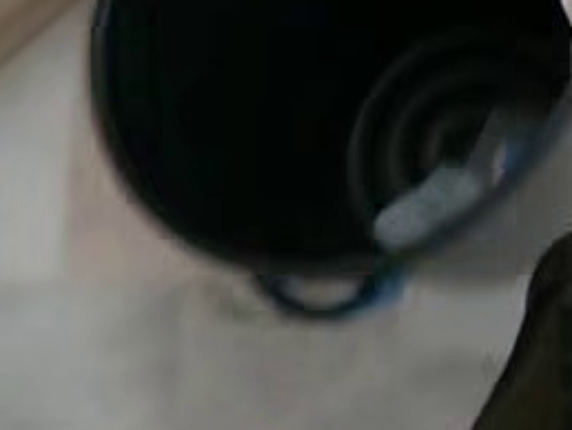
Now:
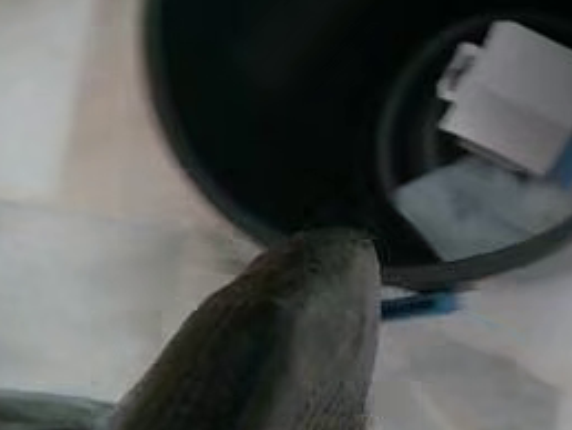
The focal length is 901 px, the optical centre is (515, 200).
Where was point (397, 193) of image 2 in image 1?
[375, 220]
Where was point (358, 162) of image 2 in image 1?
[329, 195]
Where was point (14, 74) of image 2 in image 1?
[12, 167]
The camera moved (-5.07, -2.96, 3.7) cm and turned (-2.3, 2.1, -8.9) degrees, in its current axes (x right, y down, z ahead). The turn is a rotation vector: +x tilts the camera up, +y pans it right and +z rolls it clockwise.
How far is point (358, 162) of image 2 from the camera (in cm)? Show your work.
In image 1: (329, 195)
Lens distortion: small
With the camera's turn undone = (329, 195) rotated by (2.3, -2.1, 8.9) degrees = (300, 127)
Shift in x = 300 − 358 = -58 px
Pixels from centre = 300 − 515 = -215 px
Depth = (focal length × move right − pixels from centre × move ahead) ÷ shift = (901 × (-5.07) − (-215) × 3.7) ÷ (-58) = (-4568.07 − (-795.5)) ÷ (-58) = -3772.57 ÷ (-58) = 65.0 cm
